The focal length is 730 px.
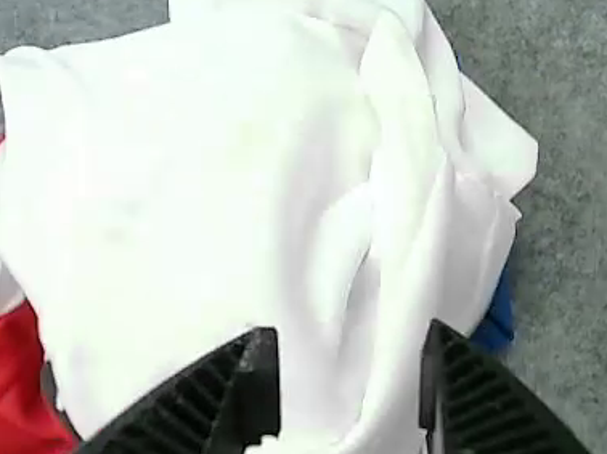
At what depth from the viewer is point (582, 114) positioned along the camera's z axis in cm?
30.5

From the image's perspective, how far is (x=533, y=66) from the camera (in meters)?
0.309

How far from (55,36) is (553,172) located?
219mm

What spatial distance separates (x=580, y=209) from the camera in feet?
0.980

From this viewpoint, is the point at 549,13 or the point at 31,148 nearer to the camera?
the point at 31,148

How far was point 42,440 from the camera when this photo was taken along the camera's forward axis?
0.261 m

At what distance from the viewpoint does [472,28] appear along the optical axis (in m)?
0.312

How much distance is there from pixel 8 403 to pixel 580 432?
212 millimetres

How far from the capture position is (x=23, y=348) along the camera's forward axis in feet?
0.847

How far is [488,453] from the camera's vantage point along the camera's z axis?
0.094m

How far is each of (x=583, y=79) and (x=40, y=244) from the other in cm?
22.6

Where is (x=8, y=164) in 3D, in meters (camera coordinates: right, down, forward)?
(-0.098, -0.021, 0.244)

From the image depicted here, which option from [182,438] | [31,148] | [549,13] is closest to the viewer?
[182,438]

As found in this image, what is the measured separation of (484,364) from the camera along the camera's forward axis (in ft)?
0.379

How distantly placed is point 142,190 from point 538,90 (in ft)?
0.573

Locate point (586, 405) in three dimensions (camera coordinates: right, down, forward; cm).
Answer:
(11.1, 7.0, 28.6)

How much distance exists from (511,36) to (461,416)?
0.245m

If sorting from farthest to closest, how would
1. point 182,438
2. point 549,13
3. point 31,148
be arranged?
point 549,13, point 31,148, point 182,438

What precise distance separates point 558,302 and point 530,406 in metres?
0.200

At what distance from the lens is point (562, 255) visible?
29.6 centimetres

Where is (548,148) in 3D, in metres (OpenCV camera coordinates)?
(0.102, -0.033, 0.303)
